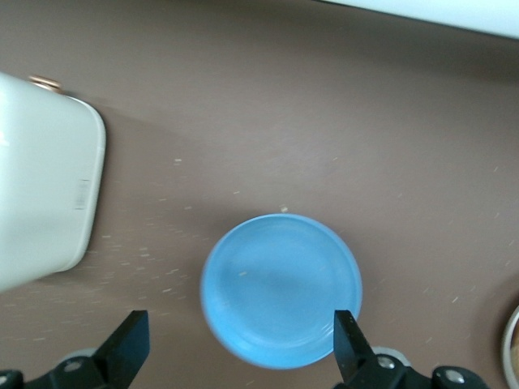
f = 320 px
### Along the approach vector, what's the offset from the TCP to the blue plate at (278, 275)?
Roughly 0.245 m

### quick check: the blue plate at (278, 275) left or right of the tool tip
Right

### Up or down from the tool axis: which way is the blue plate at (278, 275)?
Down

